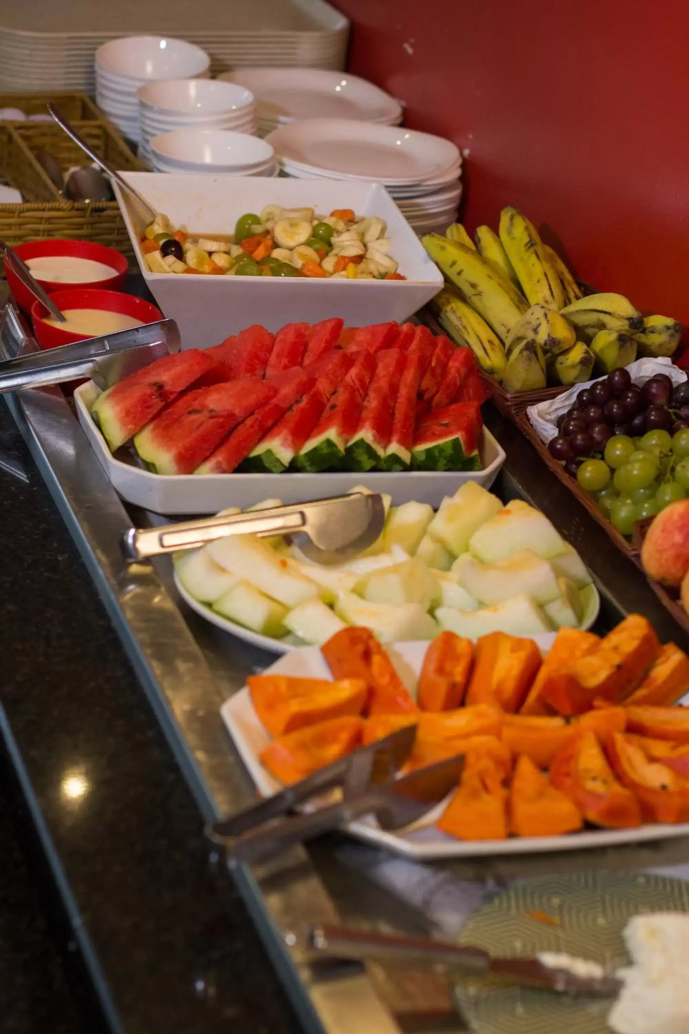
distance the white rectangular dish near (267, 485) to the bunch of bananas near (535, 310): 0.36m
depth of the white rectangular dish near (267, 485): 1.28m
the sliced watermelon near (198, 424) observed depth: 1.29m
distance from camera to the white square serving bowl near (273, 294): 1.49m
the bunch of bananas near (535, 310) to the serving utensil on glass near (299, 519) depth separation: 0.28m
straight-line distance the sliced watermelon near (198, 424) to the serving utensil on glass near (299, 519): 0.13m
line length the orange papaya cube near (303, 700) to the white square serving bowl near (273, 294): 0.53m
the orange papaya cube near (303, 700) camera range: 1.07m
